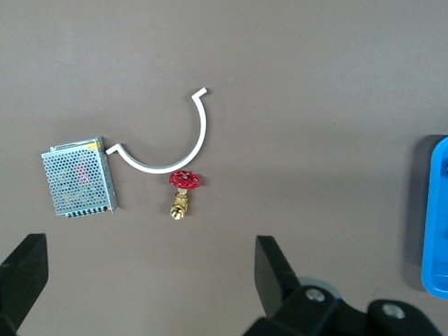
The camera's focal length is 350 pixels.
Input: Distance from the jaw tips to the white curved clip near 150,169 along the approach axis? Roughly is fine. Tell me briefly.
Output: Looks like 43 centimetres.
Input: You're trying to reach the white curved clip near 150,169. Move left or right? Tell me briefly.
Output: Left, that's it.
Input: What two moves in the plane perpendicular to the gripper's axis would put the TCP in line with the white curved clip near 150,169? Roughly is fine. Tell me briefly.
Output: It's 3 centimetres left and 6 centimetres down.
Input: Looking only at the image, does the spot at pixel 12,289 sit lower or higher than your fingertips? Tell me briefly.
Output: In the image, the spot at pixel 12,289 appears lower than the fingertips.
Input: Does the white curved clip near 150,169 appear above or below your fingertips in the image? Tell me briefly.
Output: In the image, the white curved clip near 150,169 is above the fingertips.
